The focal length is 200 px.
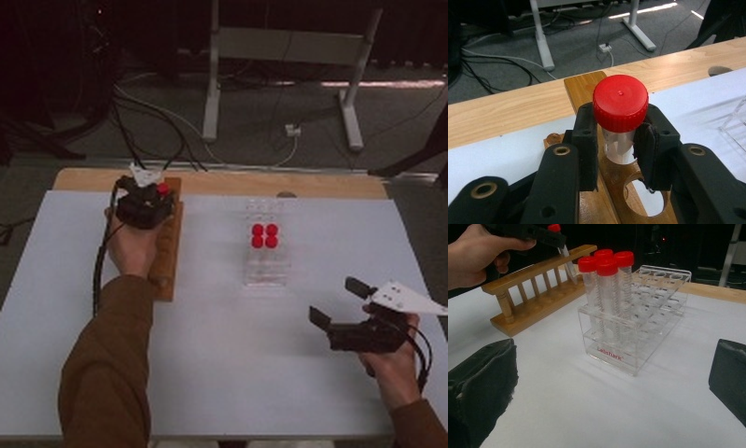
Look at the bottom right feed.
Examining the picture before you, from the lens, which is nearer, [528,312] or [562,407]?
[562,407]

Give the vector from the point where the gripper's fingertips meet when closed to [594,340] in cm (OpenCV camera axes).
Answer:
(-0.9, -0.1, 14.5)

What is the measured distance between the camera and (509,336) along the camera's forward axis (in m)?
0.339

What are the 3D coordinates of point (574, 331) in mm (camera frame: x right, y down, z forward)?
(-37, -7, 330)

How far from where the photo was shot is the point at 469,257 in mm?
285

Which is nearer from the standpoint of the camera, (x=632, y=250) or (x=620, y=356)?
(x=620, y=356)

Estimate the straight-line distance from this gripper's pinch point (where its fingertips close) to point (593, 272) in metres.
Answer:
0.121

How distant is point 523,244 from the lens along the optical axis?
0.318 meters

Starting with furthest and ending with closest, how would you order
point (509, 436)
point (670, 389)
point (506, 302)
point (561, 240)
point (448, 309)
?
point (448, 309) → point (561, 240) → point (506, 302) → point (670, 389) → point (509, 436)

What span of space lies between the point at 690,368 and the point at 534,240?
0.300 meters

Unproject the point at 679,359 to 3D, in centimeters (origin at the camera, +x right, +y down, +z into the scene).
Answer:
(10.3, 3.0, 25.6)

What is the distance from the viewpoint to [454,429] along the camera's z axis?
0.190 ft

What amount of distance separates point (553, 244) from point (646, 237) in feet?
5.352

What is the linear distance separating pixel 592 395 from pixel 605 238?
1.537 meters

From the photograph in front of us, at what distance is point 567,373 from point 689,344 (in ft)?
0.551

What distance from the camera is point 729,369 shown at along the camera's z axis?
8.1 centimetres

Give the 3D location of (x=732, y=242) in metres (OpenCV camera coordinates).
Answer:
(0.892, -0.617, 1.345)

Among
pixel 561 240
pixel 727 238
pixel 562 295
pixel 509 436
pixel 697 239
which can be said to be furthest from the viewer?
pixel 727 238

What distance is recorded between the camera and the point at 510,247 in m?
0.312

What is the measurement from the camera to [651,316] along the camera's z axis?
8.64 inches

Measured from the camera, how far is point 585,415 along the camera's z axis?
20.9cm

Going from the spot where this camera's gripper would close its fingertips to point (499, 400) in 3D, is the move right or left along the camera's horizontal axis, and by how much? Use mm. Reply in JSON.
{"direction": "left", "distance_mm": 42}

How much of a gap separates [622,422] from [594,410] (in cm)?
3.1

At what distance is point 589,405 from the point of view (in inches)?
8.55

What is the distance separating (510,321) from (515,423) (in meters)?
0.184

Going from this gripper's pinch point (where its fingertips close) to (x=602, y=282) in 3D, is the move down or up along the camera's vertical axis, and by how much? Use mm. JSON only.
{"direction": "up", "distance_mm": 61}

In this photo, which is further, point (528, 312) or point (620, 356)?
point (528, 312)
